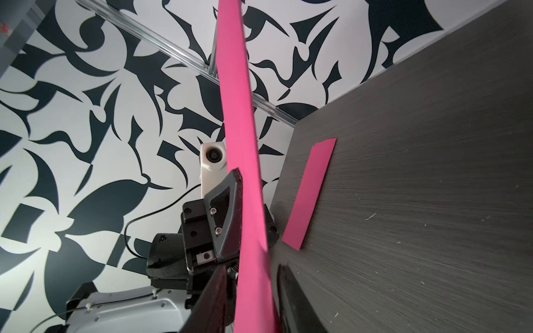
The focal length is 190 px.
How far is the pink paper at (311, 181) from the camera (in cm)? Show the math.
Physical span ≈ 30.7 cm
Endpoints: (290, 246), (325, 140)
Apparent span = √((325 - 290)² + (246 - 140)²) = 112 px
Depth = focal length × physical span / apparent span = 190 × 30.7 / 112 = 52.1 cm
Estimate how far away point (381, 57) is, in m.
0.46
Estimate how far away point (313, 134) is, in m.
0.65
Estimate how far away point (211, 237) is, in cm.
19.7
